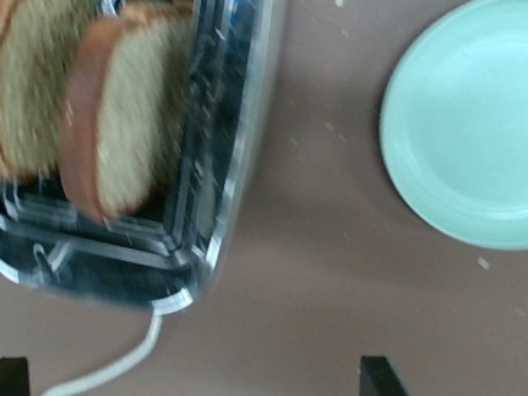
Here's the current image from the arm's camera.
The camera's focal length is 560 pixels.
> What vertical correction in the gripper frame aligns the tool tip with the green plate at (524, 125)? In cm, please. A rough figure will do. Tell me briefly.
Shift 6 centimeters up.
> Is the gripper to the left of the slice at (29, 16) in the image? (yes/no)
no
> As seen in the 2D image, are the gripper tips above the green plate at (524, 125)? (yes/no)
No.
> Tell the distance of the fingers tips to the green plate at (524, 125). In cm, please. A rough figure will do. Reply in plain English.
Straight-line range from the fingertips to the green plate: 37 centimeters.
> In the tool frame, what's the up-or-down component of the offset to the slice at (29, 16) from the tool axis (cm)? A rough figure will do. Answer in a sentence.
In the wrist camera image, the vertical offset of the slice at (29, 16) from the gripper's pointing line is 12 centimeters up.
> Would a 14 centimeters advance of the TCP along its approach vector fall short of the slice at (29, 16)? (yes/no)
no
